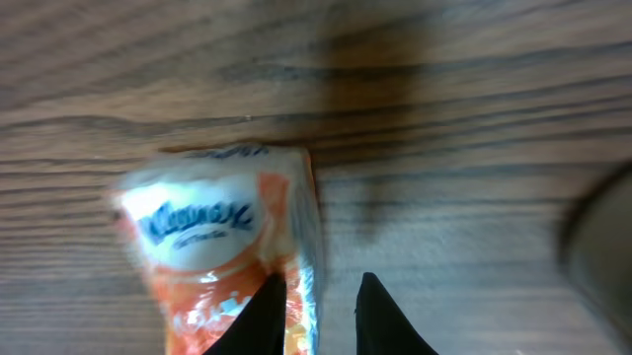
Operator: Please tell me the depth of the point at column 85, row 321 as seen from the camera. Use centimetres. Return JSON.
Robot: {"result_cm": 14.9}
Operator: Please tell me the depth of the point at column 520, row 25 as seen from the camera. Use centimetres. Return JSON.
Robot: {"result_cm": 7.7}
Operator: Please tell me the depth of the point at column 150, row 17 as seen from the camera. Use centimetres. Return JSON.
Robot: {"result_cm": 9.0}
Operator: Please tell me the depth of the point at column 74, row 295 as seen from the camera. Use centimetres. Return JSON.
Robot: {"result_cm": 14.3}
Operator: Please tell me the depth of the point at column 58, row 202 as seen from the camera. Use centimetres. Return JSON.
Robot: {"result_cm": 12.2}
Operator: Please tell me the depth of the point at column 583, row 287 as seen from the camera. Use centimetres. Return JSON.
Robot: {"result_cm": 9.3}
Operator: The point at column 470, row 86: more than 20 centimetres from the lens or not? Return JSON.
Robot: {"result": false}
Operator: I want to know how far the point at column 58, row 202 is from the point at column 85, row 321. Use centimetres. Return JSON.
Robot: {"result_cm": 6.5}
